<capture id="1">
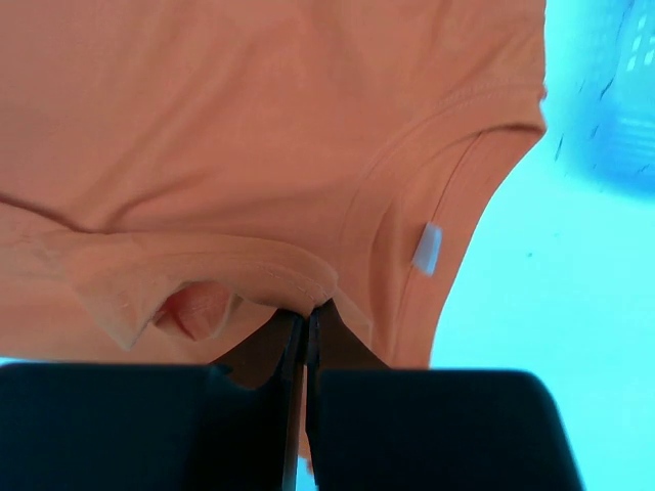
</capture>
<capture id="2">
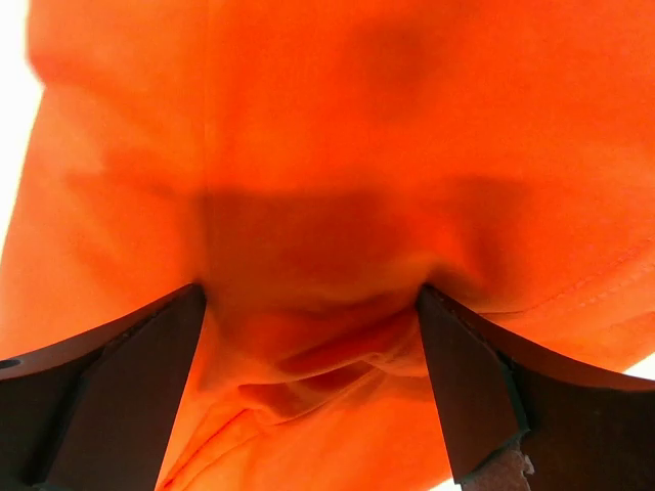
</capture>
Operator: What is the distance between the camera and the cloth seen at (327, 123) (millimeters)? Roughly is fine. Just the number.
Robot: 116
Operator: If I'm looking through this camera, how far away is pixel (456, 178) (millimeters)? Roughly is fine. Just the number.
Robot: 121
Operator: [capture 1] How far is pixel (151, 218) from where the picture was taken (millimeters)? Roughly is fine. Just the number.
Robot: 186
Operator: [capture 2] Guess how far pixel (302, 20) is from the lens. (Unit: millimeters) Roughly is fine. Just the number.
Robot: 105
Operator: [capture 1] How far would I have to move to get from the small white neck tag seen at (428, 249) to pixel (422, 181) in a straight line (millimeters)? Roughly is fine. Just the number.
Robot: 34
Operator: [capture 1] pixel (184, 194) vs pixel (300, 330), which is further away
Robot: pixel (184, 194)
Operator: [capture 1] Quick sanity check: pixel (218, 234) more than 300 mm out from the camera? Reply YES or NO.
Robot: NO
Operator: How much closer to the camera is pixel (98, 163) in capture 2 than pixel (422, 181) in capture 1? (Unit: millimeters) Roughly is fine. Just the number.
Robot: 71
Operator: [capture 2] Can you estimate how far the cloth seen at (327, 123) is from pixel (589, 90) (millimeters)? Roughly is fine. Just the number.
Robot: 73
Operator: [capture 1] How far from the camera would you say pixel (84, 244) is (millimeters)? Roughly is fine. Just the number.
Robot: 179
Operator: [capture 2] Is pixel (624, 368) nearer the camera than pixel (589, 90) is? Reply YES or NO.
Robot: NO
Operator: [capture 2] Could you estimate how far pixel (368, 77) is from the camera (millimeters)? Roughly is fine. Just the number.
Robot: 110
